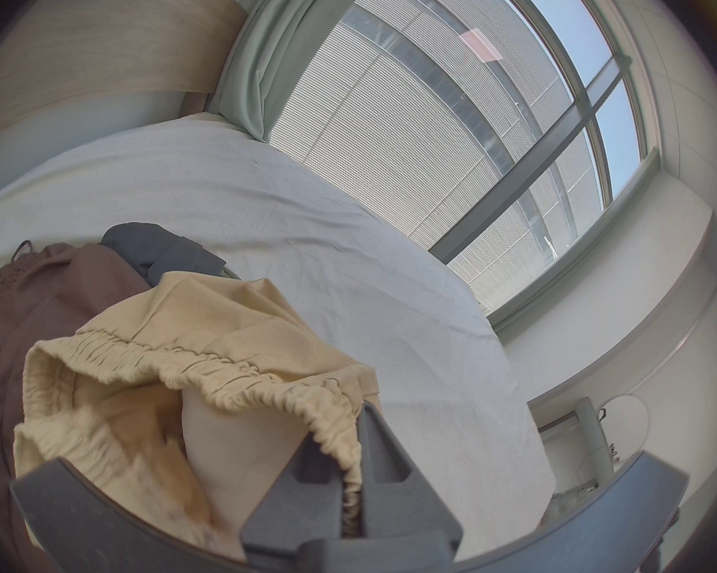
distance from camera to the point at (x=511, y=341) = 1701 millimeters
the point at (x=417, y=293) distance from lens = 702 millimeters
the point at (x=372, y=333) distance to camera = 410 millimeters
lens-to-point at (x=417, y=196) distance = 1213 millimeters
